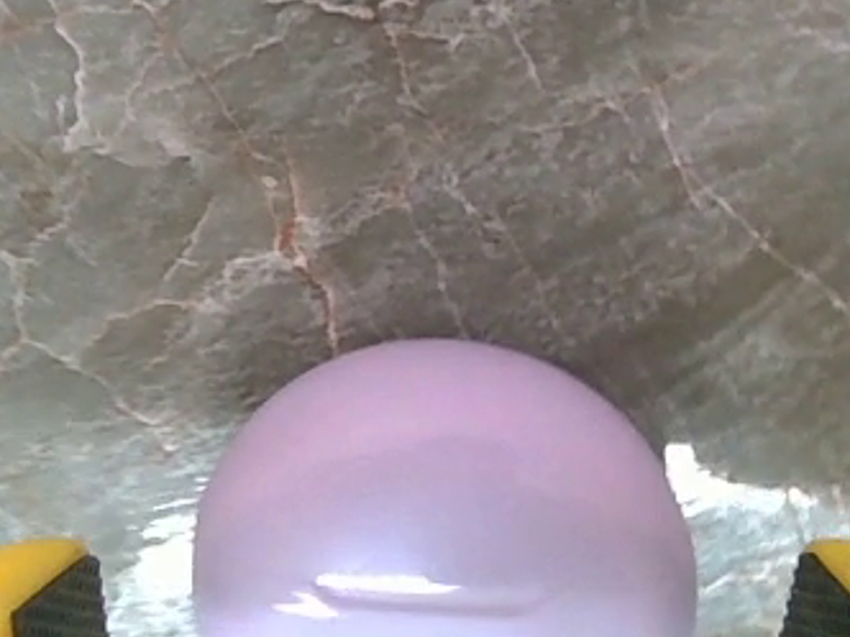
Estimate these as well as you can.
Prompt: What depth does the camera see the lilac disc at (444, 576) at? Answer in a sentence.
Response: I'd say 8.8 centimetres.

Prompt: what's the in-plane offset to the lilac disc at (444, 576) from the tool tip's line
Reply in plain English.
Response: 0.0 centimetres to the left and 0.5 centimetres up to line up with the lilac disc at (444, 576).

